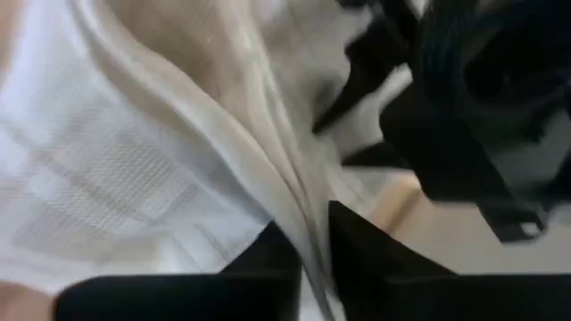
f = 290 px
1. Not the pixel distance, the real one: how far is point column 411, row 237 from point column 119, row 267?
251 millimetres
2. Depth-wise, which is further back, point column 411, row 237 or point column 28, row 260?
Point column 411, row 237
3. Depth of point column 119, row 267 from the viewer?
163 millimetres
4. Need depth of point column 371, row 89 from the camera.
162 millimetres
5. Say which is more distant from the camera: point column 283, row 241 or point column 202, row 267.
Point column 202, row 267
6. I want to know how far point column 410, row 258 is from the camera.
65 millimetres
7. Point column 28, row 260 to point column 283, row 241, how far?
146 millimetres
